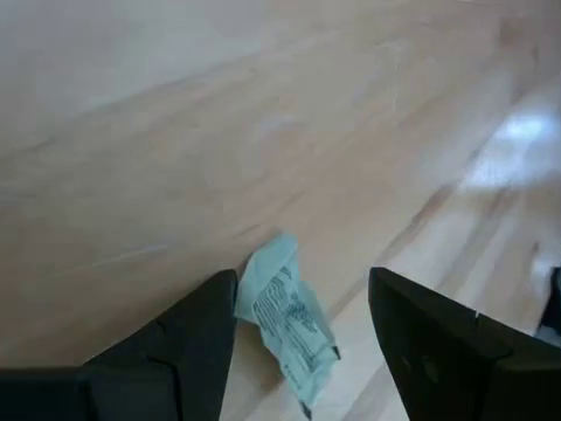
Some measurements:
**Question:** Gripper-to-pale green packet alignment offset, please. Answer in cm.
**Answer:** 0.6 centimetres left, 0.4 centimetres down

